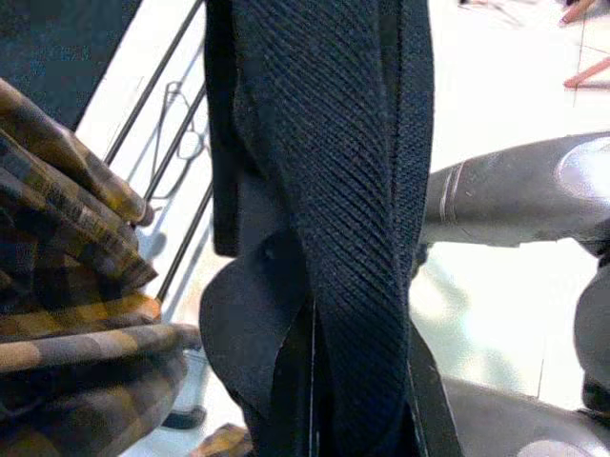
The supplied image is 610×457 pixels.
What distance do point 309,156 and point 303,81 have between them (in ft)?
0.044

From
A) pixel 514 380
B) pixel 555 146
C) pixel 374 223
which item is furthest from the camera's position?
pixel 514 380

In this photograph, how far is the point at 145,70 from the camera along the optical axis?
36.88 inches

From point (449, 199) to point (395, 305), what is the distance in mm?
319

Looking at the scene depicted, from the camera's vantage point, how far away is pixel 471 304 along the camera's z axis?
86.5 cm

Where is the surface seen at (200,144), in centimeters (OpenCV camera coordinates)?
(-25.0, -19.2, 90.8)

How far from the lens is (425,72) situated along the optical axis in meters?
0.081

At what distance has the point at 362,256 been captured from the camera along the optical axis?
6.2 cm

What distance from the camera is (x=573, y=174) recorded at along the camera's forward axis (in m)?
0.270

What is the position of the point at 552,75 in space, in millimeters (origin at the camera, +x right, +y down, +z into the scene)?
(668, -413, 1062)

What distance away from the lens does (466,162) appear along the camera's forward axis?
0.356 metres

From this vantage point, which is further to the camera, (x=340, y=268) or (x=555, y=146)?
(x=555, y=146)

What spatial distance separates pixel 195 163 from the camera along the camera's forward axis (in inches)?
34.98

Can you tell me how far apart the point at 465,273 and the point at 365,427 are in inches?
35.14

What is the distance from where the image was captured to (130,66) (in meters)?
0.933

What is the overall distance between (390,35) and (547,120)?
115.3cm

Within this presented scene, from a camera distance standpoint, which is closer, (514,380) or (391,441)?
(391,441)

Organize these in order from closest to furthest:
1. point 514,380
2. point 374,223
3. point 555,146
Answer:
point 374,223, point 555,146, point 514,380

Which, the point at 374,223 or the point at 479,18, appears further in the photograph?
the point at 479,18

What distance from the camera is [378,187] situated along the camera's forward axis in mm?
63

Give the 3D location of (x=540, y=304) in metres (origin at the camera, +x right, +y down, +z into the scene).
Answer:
(0.531, 0.178, 0.884)

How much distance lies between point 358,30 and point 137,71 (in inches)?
40.19

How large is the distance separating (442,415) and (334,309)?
0.078ft
